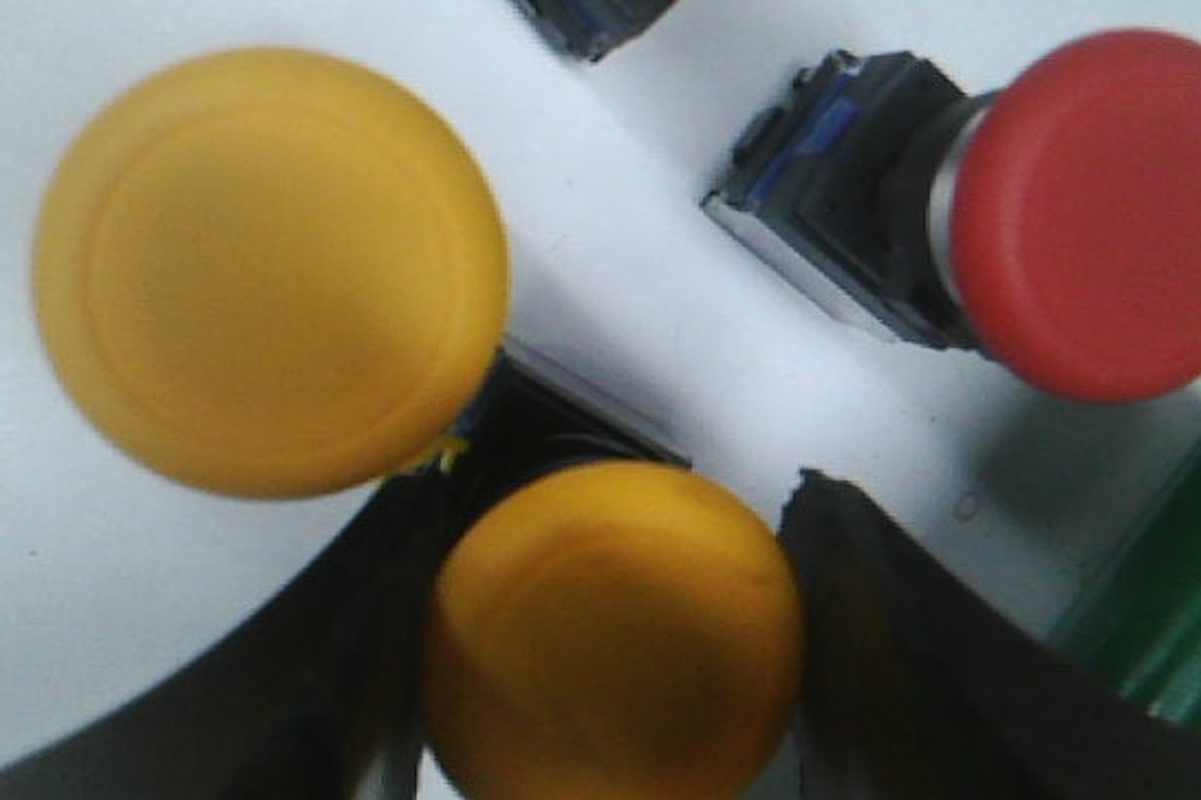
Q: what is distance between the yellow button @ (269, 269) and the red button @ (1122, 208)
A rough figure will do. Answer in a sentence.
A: Going straight from the yellow button @ (269, 269) to the red button @ (1122, 208) covers 3 inches.
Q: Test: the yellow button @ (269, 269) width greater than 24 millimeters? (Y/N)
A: Y.
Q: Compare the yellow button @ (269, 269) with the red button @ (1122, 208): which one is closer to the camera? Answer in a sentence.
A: Looking at the yellow button @ (269, 269) and the red button @ (1122, 208), the camera sits closer to the yellow button.
